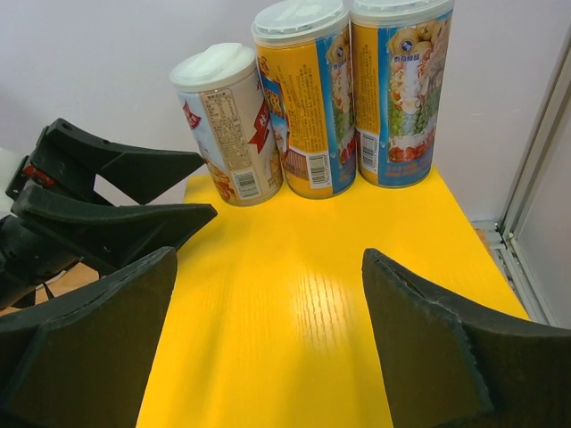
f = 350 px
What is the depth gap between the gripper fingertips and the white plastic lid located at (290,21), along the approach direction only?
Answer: 156 mm
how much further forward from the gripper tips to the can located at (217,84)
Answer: 142 mm
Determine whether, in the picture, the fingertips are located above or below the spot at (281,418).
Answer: above
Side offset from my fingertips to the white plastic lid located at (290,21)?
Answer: right: 11 mm
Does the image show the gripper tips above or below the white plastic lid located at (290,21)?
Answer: below
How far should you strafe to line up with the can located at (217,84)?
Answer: left: 39 mm
